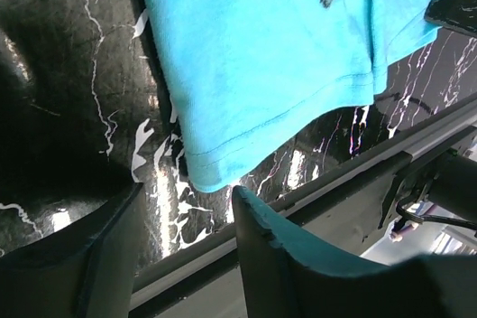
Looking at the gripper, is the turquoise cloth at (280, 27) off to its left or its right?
right
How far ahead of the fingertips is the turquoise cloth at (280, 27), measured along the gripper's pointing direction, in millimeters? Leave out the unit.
58
